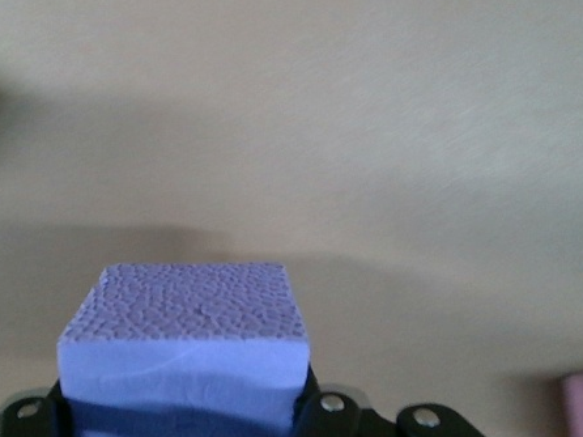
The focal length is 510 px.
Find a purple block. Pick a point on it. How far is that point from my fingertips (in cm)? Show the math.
Where the fingertips would meet: pixel (193, 353), depth ~ 16.4 cm
Purple block: pixel (184, 357), depth ~ 11.2 cm
Ahead = object depth - fingertip depth = 11.2 - 16.4 = -5.2 cm
Right of the fingertips ~ 0.2 cm
Down from the fingertips ~ -1.8 cm
Straight-line distance = sqrt(ahead**2 + right**2 + down**2) = sqrt((-5.2)**2 + 0.2**2 + (-1.8)**2) = 5.5 cm
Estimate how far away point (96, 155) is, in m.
0.229
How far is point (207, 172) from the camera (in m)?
0.229
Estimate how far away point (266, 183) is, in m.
0.228
